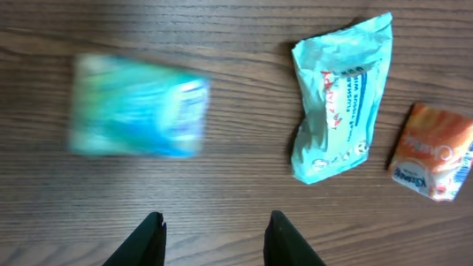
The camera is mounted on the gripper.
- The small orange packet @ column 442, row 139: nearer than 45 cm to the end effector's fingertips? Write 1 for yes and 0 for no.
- 1
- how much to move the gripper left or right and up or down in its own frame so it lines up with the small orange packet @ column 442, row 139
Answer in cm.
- Right: 20 cm, down: 4 cm.
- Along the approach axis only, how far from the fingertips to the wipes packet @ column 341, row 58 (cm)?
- 14 cm.
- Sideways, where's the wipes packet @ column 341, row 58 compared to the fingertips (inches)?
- Right: 4 in.
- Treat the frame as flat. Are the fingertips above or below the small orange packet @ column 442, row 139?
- Below.
